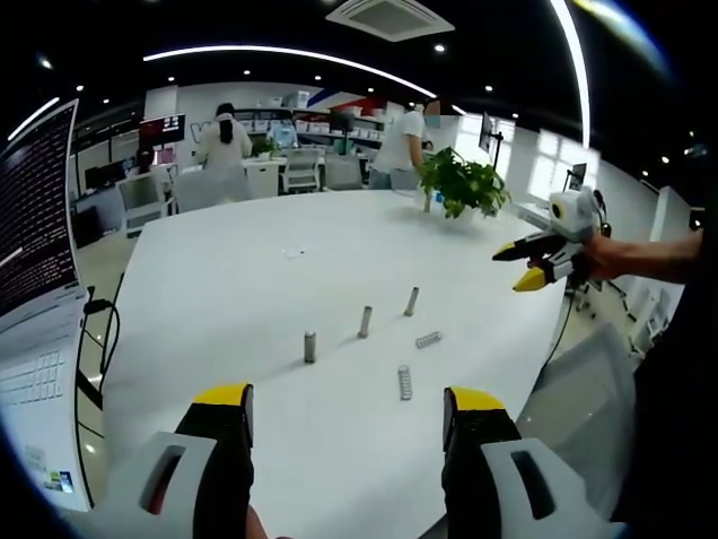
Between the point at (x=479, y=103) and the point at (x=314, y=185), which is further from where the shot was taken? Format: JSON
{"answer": "point at (x=479, y=103)"}
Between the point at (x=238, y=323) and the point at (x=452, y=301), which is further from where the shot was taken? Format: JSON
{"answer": "point at (x=452, y=301)"}
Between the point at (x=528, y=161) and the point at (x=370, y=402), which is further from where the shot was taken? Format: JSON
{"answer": "point at (x=528, y=161)"}
